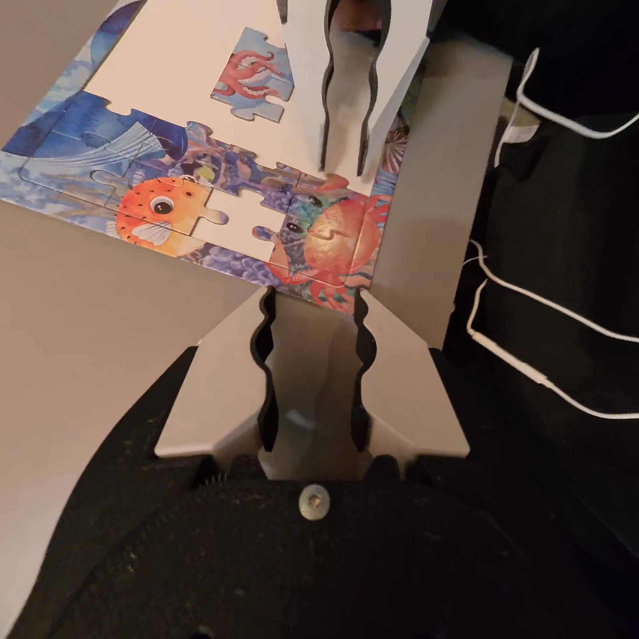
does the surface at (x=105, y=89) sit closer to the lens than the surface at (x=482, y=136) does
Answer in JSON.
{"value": true}
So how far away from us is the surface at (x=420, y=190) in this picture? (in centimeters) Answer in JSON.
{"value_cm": 18.9}
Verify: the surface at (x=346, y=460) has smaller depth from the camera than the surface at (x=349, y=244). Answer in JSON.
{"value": true}
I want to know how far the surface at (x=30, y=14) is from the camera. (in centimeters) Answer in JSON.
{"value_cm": 17.0}
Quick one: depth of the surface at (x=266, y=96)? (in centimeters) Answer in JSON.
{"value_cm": 18.5}
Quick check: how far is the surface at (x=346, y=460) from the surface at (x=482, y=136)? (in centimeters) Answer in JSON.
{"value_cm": 25.6}
